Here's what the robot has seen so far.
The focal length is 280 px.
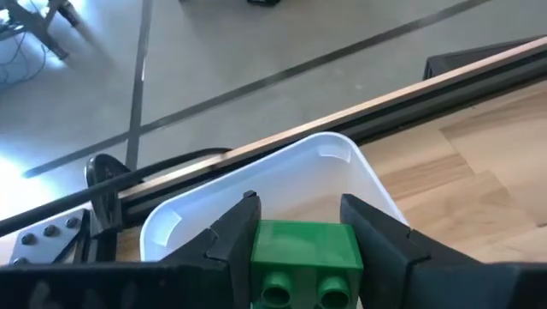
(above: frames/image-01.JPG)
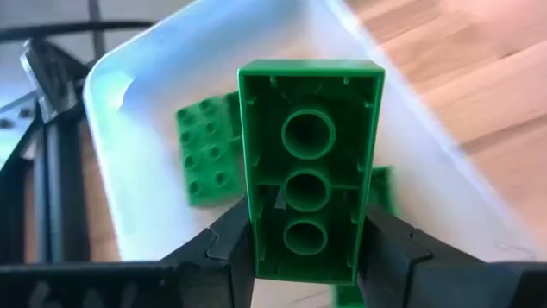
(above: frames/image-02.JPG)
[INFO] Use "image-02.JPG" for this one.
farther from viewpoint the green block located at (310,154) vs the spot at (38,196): the spot at (38,196)
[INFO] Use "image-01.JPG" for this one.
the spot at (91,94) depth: 188.5 cm
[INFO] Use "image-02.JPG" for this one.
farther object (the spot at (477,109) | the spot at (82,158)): the spot at (82,158)
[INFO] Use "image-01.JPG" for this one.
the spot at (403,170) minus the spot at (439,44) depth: -118.1 cm
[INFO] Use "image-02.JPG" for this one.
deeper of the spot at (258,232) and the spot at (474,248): the spot at (474,248)
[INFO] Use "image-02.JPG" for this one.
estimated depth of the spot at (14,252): 19.1 cm
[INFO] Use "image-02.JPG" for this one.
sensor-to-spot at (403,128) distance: 16.7 cm
